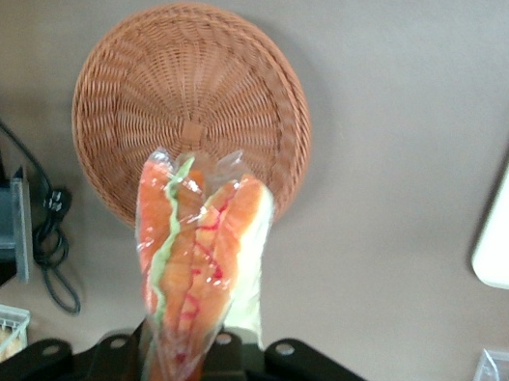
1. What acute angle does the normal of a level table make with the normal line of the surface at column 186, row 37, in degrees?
50
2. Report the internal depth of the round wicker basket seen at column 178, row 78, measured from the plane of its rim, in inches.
1.6
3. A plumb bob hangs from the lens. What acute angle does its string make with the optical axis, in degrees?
21
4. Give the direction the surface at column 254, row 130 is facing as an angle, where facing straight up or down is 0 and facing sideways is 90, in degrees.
3
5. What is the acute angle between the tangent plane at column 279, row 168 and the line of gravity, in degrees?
38
